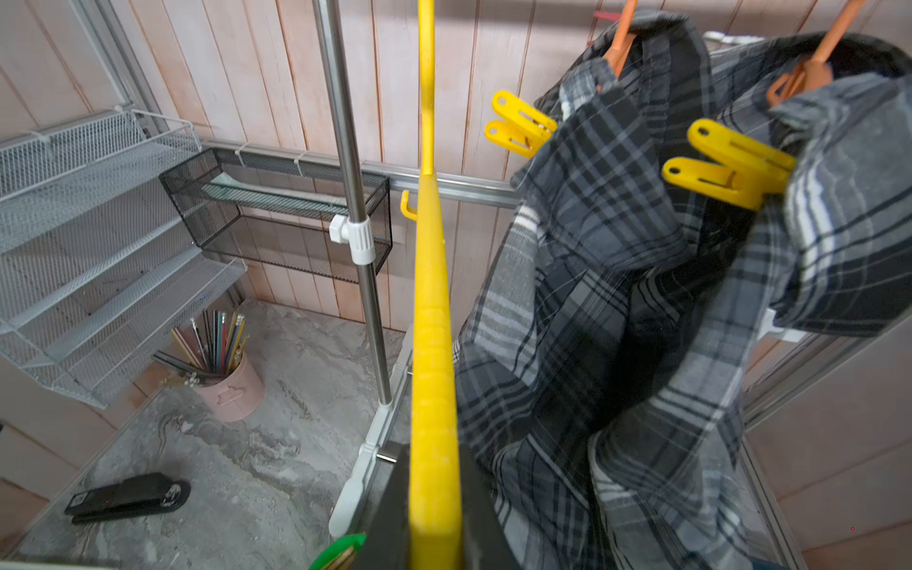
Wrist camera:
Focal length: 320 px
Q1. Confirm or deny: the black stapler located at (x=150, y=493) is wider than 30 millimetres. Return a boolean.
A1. True

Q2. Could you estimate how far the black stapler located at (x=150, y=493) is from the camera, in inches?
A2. 19.0 inches.

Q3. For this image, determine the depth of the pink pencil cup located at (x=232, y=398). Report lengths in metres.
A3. 0.577 metres.

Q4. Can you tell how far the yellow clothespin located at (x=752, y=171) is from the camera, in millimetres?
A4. 125 millimetres.

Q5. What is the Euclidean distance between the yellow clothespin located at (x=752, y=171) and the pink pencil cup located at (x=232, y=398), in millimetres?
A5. 711 millimetres.

